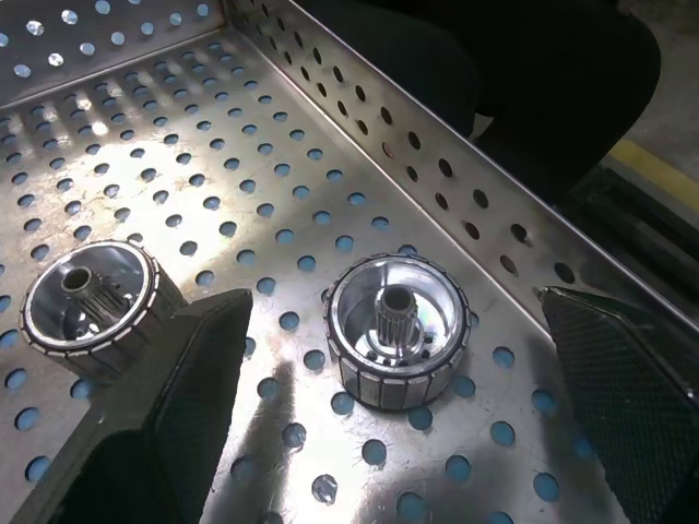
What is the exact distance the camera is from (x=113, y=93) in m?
0.207

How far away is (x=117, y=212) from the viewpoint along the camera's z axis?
0.163m

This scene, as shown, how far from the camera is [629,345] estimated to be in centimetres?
7.0

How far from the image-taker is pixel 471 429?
0.113 meters

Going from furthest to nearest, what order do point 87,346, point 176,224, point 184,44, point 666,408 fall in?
point 184,44 → point 176,224 → point 87,346 → point 666,408

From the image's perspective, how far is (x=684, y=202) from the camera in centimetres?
89.6

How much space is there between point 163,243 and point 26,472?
3.06 inches

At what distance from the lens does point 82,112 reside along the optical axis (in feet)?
0.660

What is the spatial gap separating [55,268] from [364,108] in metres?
0.114

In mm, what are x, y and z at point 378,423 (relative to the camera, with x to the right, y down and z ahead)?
(7, 43, 115)

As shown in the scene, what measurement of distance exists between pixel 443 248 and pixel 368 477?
0.252 ft

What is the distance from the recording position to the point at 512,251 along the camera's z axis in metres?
0.125

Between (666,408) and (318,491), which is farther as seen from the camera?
(318,491)

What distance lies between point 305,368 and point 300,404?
11 millimetres

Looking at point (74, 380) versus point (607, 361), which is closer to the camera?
point (607, 361)

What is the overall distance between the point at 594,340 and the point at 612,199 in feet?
3.267

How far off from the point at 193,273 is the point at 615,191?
0.998m

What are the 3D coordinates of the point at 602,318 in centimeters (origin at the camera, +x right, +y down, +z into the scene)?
(4.6, 1.0, 7.8)

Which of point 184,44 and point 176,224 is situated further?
point 184,44

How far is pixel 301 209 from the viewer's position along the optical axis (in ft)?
0.525

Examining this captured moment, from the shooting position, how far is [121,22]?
21.6 centimetres

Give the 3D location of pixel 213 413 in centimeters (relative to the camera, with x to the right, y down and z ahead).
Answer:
(-2.5, 2.7, 7.7)

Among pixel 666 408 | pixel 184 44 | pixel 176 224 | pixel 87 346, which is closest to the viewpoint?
pixel 666 408
